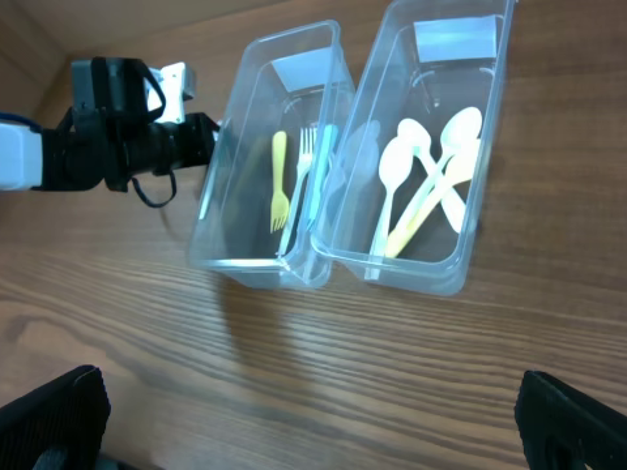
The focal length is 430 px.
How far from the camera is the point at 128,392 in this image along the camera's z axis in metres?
0.508

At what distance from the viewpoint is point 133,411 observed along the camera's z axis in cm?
49.3

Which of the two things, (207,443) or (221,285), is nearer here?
(207,443)

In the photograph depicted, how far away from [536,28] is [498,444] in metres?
0.460

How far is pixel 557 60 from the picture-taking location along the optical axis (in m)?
0.471

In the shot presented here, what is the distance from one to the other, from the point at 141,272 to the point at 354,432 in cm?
36.5

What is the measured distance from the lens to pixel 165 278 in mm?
565

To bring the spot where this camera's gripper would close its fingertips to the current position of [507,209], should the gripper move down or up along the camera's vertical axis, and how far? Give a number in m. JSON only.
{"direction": "up", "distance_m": 0.060}

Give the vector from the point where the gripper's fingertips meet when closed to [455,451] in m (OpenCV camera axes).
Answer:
(0.118, 0.144, 0.255)

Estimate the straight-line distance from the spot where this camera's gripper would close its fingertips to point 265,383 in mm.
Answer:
372

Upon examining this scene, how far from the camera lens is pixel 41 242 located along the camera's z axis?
2.352 ft

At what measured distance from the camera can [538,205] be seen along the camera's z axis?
0.409 metres

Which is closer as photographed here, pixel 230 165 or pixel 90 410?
pixel 90 410

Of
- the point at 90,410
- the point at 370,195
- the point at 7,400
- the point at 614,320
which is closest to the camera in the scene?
the point at 90,410

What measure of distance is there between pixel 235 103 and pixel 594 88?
397 millimetres

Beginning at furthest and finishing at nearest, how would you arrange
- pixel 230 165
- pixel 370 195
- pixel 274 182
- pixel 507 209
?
pixel 274 182
pixel 230 165
pixel 370 195
pixel 507 209

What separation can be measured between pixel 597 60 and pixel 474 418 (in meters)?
0.393

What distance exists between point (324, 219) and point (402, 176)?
111mm

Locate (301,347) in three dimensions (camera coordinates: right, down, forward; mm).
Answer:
(-13, 118, 444)

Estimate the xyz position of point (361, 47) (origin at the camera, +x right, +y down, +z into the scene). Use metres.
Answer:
(0.068, -0.270, 0.607)

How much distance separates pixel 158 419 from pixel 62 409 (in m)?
0.452

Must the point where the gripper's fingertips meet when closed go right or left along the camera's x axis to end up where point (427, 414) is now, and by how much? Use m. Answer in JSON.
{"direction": "right", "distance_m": 0.101}

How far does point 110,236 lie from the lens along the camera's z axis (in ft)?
2.122

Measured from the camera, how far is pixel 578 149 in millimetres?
418

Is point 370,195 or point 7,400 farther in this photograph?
point 7,400

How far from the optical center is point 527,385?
3.62 inches

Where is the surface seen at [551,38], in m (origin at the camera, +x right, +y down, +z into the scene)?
(0.275, -0.227, 0.486)
